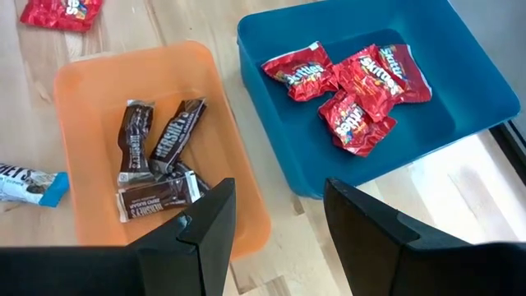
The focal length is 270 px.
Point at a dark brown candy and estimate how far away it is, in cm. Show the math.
Pixel: (176, 134)
Opposite edges: (156, 173), (194, 99)
Size in pixels = √((194 - 156)² + (173 - 99)²) = 83 px
Actual size ≈ 8.1 cm
Depth = focal length · actual size / size in pixels = 270 · 8.1 / 83 = 26.3 cm
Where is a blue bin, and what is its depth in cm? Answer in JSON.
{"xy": [473, 103], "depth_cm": 31.1}
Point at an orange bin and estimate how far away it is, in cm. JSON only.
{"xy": [165, 75], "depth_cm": 26.1}
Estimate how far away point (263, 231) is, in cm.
19.6
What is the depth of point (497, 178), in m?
0.317
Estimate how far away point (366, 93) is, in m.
0.305
